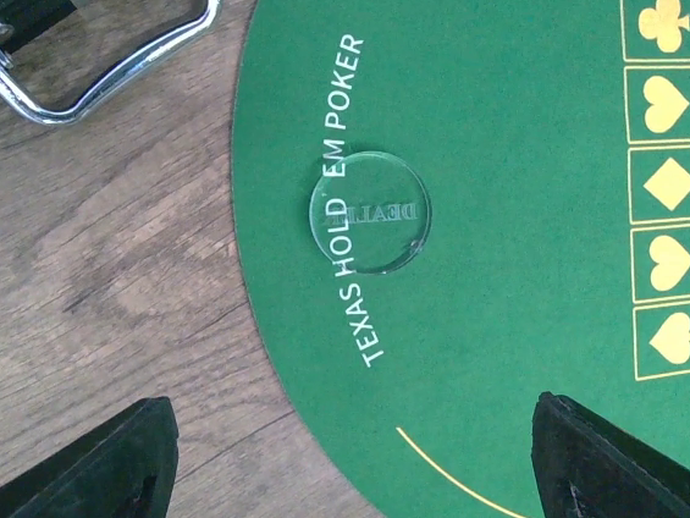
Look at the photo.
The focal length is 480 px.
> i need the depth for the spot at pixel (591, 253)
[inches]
Roughly 10.3 in from the viewpoint.
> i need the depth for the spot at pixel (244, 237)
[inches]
Roughly 9.1 in from the viewpoint.
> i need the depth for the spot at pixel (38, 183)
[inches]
Roughly 8.5 in from the viewpoint.
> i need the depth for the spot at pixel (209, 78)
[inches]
Roughly 8.9 in from the viewpoint.
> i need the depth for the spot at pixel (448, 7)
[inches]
Roughly 9.5 in from the viewpoint.
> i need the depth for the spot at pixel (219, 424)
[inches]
Roughly 9.3 in from the viewpoint.
